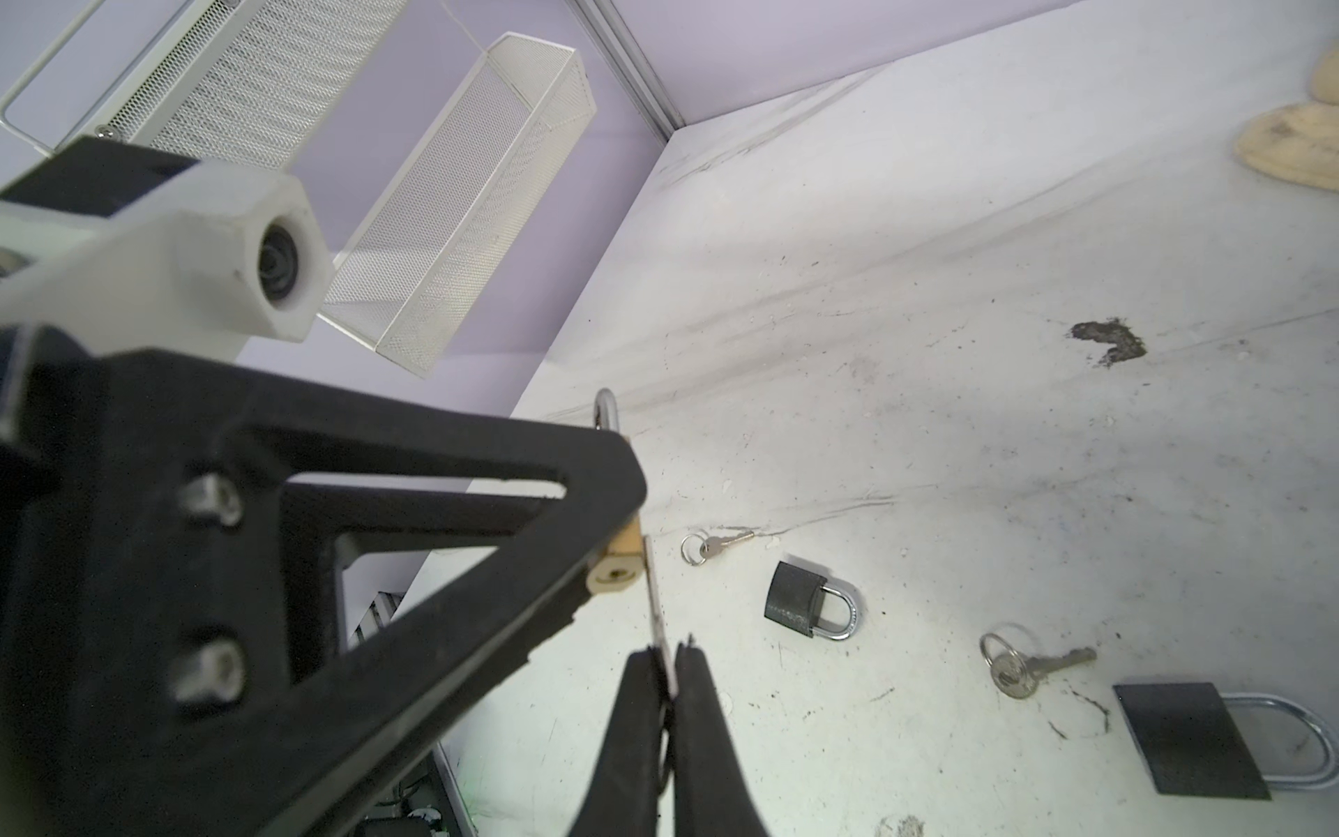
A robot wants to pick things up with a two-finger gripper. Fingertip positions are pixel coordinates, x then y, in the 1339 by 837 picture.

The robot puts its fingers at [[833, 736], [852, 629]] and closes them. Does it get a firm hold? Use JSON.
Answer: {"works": false, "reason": "finger_hits_object"}

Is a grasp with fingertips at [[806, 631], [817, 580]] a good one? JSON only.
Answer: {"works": false, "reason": "too_narrow"}

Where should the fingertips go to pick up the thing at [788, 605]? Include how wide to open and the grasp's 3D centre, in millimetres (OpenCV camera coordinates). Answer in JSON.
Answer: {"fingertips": [[801, 658], [828, 558]], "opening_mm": 53, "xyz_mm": [87, 107, 266]}

